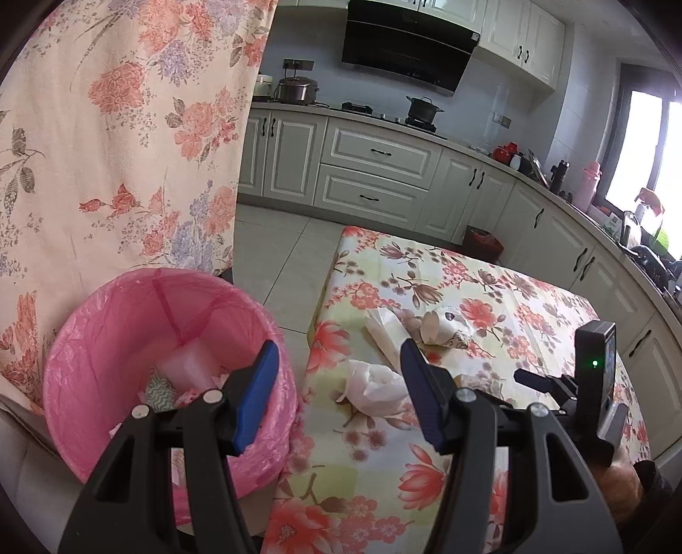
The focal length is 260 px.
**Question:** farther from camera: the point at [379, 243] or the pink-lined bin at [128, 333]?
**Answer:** the point at [379, 243]

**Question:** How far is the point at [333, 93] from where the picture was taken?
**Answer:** about 1.724 meters

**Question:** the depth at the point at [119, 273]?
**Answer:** about 0.287 meters

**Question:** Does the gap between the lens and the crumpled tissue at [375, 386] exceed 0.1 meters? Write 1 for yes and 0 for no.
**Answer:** 1

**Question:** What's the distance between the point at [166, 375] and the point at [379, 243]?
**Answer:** about 0.437 meters

